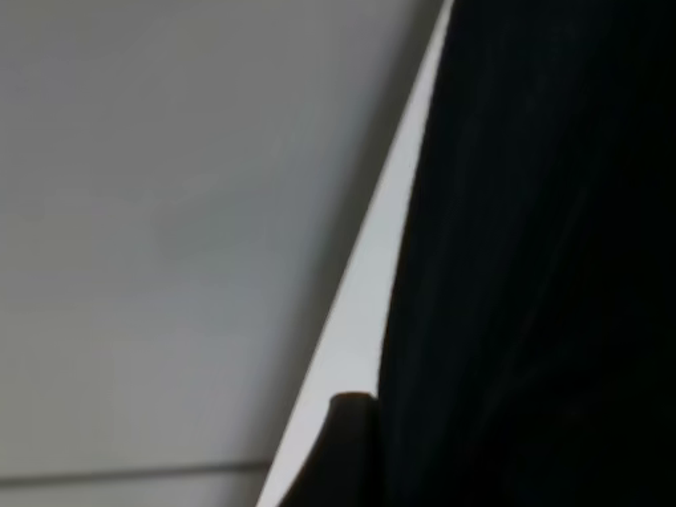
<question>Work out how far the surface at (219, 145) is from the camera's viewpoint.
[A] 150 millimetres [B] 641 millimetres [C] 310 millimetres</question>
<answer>[C]</answer>
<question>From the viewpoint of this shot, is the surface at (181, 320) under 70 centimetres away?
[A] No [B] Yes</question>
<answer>[B]</answer>
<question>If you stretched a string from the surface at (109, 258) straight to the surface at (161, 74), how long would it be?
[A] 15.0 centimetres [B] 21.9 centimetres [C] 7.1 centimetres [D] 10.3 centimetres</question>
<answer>[C]</answer>
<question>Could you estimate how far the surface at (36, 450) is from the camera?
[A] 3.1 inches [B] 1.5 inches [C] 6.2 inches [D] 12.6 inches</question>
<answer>[D]</answer>
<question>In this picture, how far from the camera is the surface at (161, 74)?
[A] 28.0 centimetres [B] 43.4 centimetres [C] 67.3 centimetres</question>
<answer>[A]</answer>
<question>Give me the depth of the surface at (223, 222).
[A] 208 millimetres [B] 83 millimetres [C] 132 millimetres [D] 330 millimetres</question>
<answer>[D]</answer>
